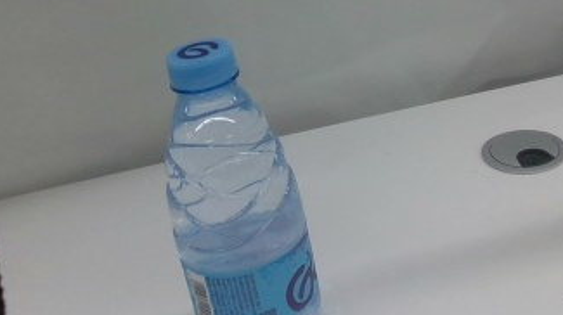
1. What forward advance puts the fingertips level with the bottle at (x=234, y=201), in centimeters?
22.4
2. Is the bottle at (x=234, y=201) left or right of the gripper, and by how much, in centimeters?
left: 3.5
